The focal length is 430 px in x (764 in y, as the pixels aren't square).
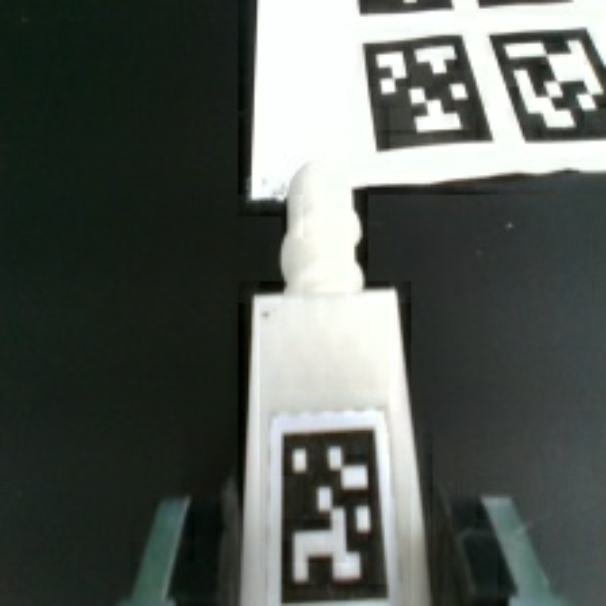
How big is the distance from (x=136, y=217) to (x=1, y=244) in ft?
0.17

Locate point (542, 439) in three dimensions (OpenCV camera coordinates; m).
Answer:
(0.070, 0.024, 0.127)

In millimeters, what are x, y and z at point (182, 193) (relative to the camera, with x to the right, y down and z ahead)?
(-50, -24, 171)

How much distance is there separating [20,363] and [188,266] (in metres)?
0.06

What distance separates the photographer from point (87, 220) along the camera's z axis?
166 millimetres

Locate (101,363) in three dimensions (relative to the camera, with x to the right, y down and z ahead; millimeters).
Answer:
(-68, 12, 141)

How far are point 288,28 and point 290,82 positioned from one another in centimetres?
2.6

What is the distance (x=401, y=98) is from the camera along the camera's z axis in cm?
19.0

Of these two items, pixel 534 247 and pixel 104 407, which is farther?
pixel 534 247

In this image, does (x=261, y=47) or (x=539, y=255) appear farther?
(x=261, y=47)

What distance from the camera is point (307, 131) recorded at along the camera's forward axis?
183 millimetres

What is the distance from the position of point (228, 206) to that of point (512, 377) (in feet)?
0.35

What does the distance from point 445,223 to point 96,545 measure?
130mm

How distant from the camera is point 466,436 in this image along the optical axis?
0.13 meters

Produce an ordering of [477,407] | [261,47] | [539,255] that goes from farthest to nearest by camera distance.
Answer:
1. [261,47]
2. [539,255]
3. [477,407]

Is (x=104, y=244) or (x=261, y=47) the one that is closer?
(x=104, y=244)

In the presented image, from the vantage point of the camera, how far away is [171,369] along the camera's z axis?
0.457 ft

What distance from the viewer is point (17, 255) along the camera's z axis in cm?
16.0

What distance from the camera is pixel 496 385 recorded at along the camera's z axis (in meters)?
0.13

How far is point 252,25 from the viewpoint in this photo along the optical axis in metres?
0.21

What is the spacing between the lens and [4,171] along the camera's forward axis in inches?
7.01

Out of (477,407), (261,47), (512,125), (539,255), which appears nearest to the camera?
(477,407)

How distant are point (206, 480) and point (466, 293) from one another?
3.66 inches
